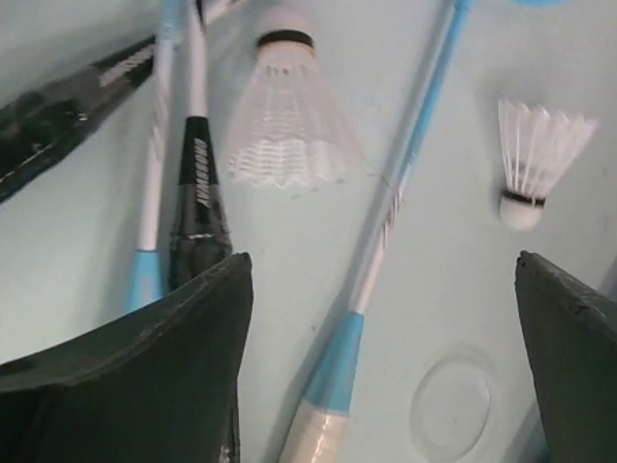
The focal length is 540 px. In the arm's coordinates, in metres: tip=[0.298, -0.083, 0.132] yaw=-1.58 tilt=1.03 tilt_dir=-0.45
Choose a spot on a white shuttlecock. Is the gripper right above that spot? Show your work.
White shuttlecock: pixel (543, 141)
Going straight down, the gripper lands at: (233, 248)
Offset right in the picture ≈ 0.164 m
Offset up in the picture ≈ 0.056 m
Picture right, in the arm's axes = (cos(yaw), sin(yaw)) = (cos(-1.58), sin(-1.58)) = (-0.009, -1.000)
Picture up, in the arm's axes = (-sin(yaw), cos(yaw)) = (1.000, -0.009)
Move = offset right · picture right + offset up · picture up = 0.164 · (-0.009, -1.000) + 0.056 · (1.000, -0.009) = (0.055, -0.165) m
Goal = tip + move = (0.298, -0.083) + (0.055, -0.165) = (0.353, -0.248) m
Distance to move = √(0.055² + (-0.165)²) = 0.174 m
Lined up (within 0.02 m)? 0.174 ≥ 0.02, so no
